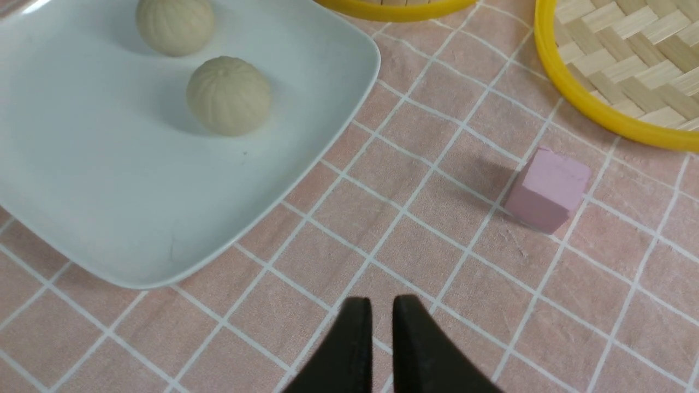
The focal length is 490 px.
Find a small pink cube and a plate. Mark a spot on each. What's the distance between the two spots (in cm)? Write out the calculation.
Small pink cube: pixel (549, 186), depth ≈ 29.9 cm
Plate: pixel (139, 191), depth ≈ 31.7 cm
Offset across the image ≈ 25.4 cm
Depth offset = 31.7 - 29.9 = 1.8 cm
Straight-line distance = √(offset across the image² + depth offset²) = √(25.4² + 1.8²) = 25.5 cm
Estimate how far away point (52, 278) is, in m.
0.291
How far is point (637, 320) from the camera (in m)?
0.300
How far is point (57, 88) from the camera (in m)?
0.347
